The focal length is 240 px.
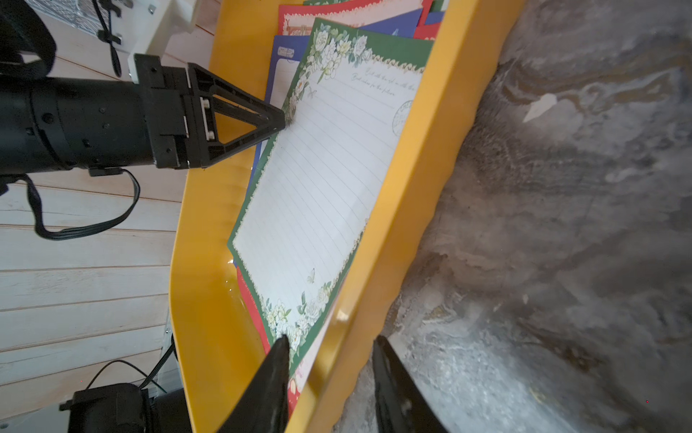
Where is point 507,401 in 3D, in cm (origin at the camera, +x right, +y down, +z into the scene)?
(7.7, 7.7, 10.6)

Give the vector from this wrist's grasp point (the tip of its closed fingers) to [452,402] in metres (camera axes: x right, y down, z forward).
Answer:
(0.060, 0.038, 0.026)

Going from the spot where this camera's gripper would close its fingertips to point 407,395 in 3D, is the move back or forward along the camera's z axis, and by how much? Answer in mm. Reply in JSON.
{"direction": "back", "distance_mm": 31}

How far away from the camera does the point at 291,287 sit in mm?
205

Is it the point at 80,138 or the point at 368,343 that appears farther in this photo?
the point at 80,138

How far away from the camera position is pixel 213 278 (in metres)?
0.299

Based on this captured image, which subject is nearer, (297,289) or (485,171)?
(485,171)

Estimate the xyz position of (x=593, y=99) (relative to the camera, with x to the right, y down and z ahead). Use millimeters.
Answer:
(103, -42, 95)

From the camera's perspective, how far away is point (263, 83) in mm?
260

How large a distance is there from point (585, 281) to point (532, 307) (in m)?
0.020

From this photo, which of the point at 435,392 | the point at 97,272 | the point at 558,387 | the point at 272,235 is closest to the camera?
the point at 558,387

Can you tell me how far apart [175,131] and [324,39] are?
0.445 feet

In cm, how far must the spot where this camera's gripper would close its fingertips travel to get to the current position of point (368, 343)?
3.1

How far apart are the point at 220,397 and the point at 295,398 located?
0.067m

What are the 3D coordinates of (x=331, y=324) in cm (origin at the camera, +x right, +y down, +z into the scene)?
(-0.1, 4.2, 9.7)

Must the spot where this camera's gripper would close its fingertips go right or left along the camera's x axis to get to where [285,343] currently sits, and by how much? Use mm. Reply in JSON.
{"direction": "left", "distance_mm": 18}

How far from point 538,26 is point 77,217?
0.630 metres

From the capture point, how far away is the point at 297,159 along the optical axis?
0.214 metres

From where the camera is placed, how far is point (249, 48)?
24.4 centimetres

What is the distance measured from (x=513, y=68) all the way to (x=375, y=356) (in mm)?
136

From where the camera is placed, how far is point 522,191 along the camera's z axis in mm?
108

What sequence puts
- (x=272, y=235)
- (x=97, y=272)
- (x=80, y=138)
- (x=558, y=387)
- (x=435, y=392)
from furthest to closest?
1. (x=97, y=272)
2. (x=272, y=235)
3. (x=80, y=138)
4. (x=435, y=392)
5. (x=558, y=387)

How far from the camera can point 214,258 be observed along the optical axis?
11.78 inches

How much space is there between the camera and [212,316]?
26.8 centimetres

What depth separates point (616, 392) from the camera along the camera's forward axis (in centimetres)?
8.5

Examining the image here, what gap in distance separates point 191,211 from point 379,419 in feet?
0.857
